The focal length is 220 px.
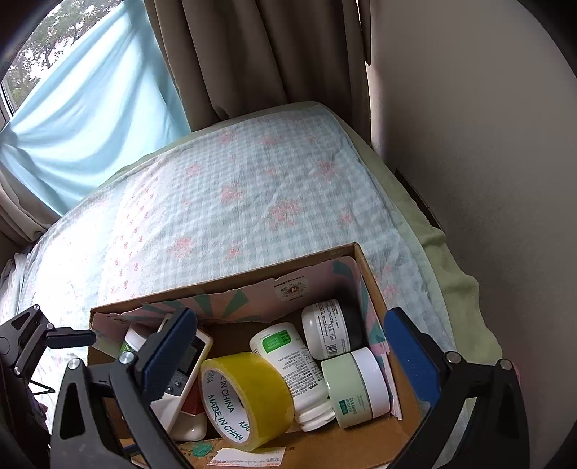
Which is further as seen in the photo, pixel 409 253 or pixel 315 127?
pixel 315 127

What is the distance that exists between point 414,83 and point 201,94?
1.875 feet

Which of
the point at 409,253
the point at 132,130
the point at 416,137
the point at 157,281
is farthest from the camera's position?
the point at 132,130

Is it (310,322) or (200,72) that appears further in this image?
(200,72)

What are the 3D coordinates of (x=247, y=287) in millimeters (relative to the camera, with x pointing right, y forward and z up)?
(-33, 175, -33)

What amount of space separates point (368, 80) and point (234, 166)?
1.613 feet

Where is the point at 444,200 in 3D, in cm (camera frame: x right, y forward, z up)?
(34.8, 39.9, 10.4)

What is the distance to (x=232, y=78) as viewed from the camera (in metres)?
0.479

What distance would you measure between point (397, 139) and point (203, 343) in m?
0.630

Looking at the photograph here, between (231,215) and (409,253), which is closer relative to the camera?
(409,253)

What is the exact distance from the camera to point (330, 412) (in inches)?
5.89

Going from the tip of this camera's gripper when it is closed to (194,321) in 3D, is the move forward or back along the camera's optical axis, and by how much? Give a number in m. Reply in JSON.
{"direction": "back", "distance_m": 0.027}

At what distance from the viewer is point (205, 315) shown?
8.52 inches

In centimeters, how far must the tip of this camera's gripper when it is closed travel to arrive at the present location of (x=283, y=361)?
7.5

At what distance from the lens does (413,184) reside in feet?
1.682

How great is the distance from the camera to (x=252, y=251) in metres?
0.300

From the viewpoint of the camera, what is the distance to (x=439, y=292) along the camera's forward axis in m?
0.214

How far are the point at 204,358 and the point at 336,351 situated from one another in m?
0.127

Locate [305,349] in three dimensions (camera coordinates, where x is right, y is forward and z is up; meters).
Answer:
(0.015, 0.180, -0.090)

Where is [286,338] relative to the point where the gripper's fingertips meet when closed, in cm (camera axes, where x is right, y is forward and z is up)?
(-0.3, 5.2, -4.3)

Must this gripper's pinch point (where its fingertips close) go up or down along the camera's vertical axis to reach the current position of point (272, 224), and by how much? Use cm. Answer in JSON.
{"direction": "up", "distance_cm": 6.9}

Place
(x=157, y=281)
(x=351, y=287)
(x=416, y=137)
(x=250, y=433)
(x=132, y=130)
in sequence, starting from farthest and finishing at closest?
(x=132, y=130) → (x=416, y=137) → (x=157, y=281) → (x=351, y=287) → (x=250, y=433)

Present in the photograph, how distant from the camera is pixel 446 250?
0.884ft

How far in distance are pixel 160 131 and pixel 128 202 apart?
0.469m

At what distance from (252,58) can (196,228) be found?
0.511 meters

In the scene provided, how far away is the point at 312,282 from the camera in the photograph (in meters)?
0.195

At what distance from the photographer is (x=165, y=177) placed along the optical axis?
448 millimetres
